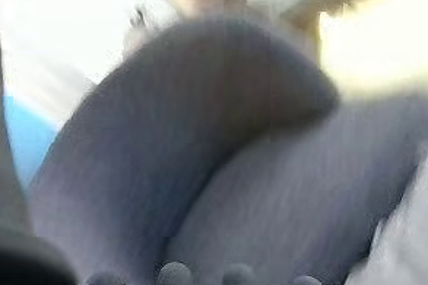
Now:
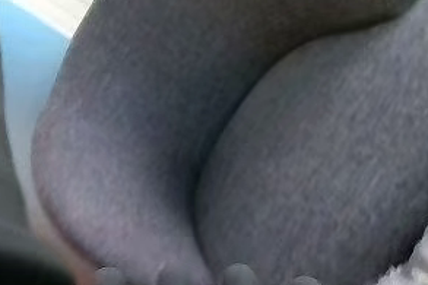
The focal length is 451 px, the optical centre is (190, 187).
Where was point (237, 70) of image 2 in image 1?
[201, 161]
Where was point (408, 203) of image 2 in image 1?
[333, 255]
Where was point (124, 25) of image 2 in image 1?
[108, 120]
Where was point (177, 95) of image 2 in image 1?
[149, 179]
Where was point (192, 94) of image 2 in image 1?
[162, 179]
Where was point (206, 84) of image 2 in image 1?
[175, 171]
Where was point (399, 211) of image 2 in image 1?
[326, 261]
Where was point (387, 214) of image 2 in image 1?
[318, 263]
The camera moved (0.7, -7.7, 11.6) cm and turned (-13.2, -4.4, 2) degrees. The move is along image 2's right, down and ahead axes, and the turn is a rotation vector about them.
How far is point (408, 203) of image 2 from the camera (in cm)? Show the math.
In image 1: (333, 255)
Lens distortion: small
Corrected for the turn = (333, 255) rotated by (13.2, 4.4, -2) degrees = (372, 145)
Shift in y = 145 - 203 = -58 px
Pixels from centre = 145 - 187 = -42 px
Depth = (focal length × move down - pixels from centre × move ahead) / shift = (451 × (-7.7) - (-42) × 11.6) / (-58) = (-3472.7 - (-487.2)) / (-58) = -2985.5 / (-58) = 51.5 cm
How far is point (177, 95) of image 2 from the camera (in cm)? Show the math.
In image 1: (149, 179)
Lens distortion: small
Corrected for the turn = (149, 179) rotated by (13.2, 4.4, -2) degrees = (181, 74)
Shift in y = 74 - 95 = -21 px
Pixels from centre = 74 - 187 = -113 px
Depth = (focal length × move down - pixels from centre × move ahead) / shift = (451 × (-7.7) - (-113) × 11.6) / (-21) = (-3472.7 - (-1310.8)) / (-21) = -2161.9 / (-21) = 102.9 cm
